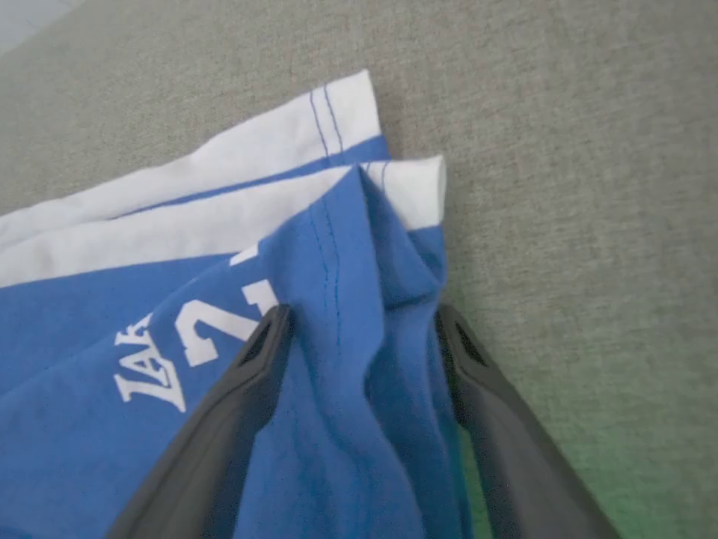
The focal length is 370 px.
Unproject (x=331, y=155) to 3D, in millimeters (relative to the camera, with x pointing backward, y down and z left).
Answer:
(-112, -35, 8)

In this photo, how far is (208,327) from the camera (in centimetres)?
10.9

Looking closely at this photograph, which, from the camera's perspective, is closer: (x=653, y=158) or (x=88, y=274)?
(x=653, y=158)

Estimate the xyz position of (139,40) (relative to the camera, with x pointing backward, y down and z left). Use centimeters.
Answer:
(-19.0, -12.0, 11.5)

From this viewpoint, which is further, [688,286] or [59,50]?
[59,50]

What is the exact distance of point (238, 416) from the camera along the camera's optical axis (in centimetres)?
7.3

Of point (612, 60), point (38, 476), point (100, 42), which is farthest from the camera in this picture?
point (100, 42)

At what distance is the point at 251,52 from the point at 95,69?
0.113m

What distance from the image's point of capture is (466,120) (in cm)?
10.7

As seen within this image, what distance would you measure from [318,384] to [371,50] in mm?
111

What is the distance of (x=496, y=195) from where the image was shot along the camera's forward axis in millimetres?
99

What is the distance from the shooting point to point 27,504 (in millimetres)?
118

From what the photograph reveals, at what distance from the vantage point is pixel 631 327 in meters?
0.082

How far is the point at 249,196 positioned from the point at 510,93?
83 mm

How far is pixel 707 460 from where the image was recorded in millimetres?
73

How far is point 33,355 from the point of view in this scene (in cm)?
13.5

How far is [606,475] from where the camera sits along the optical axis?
7.9cm

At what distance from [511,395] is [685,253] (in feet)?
0.176

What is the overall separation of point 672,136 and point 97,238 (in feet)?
0.587

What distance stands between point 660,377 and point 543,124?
0.225 ft

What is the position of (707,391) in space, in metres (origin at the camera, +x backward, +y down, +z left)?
(-0.075, 0.026, -0.075)

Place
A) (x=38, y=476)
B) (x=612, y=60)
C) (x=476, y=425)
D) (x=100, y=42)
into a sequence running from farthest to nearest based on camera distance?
(x=100, y=42), (x=38, y=476), (x=612, y=60), (x=476, y=425)
